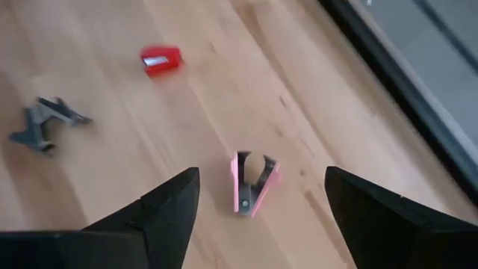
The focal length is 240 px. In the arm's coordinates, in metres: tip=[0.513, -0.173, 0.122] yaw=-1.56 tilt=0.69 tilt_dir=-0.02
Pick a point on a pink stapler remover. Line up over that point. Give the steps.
Pink stapler remover: pixel (253, 181)
Spot straight below the gripper: (251, 197)
Error right in the image ≈ 0.002 m
Error up in the image ≈ 0.014 m
Image right, in the arm's axes = (cos(yaw), sin(yaw)) = (cos(-1.56), sin(-1.56)) = (0.011, -1.000)
Image up, in the arm's axes = (-sin(yaw), cos(yaw)) = (1.000, 0.011)
Move = error right * image right + error up * image up = 0.002 * (0.011, -1.000) + 0.014 * (1.000, 0.011) = (0.014, -0.002) m
Target = tip + move = (0.513, -0.173) + (0.014, -0.002) = (0.527, -0.175) m
Distance to move = sqrt(0.014^2 + (-0.002)^2) = 0.014 m
Already lined up (within 0.02 m)? 0.014 < 0.02, so yes
